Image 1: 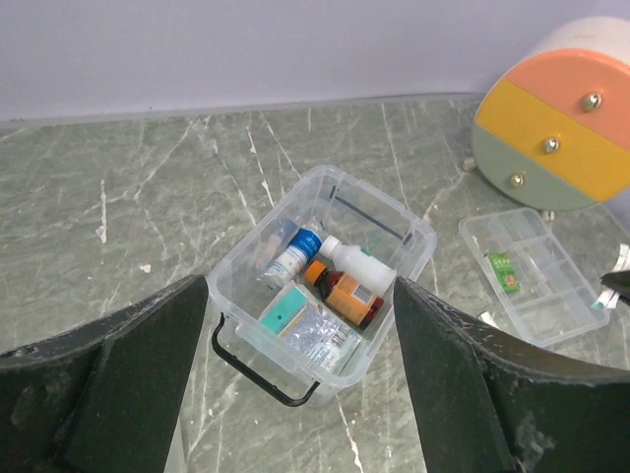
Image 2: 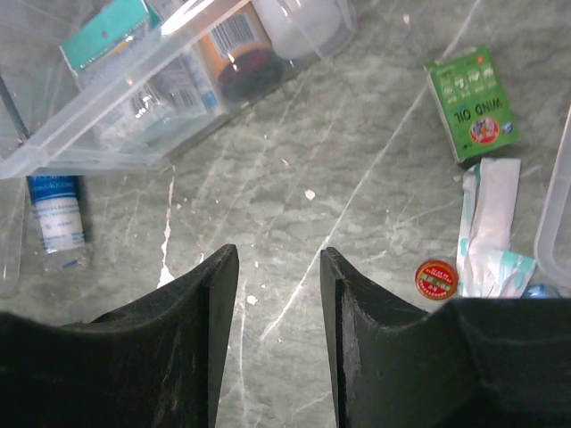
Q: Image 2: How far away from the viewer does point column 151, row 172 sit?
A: Approximately 29.3 cm
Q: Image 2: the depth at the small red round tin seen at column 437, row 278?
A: Approximately 22.4 cm
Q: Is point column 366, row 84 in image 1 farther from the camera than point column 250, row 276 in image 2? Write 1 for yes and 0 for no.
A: 1
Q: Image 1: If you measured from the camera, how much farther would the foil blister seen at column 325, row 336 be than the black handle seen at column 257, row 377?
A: Approximately 5.4 cm
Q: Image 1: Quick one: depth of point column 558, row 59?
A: Approximately 48.9 cm
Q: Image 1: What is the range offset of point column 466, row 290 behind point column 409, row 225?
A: Approximately 10.1 cm
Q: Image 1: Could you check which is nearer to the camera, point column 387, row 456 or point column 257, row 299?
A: Point column 387, row 456
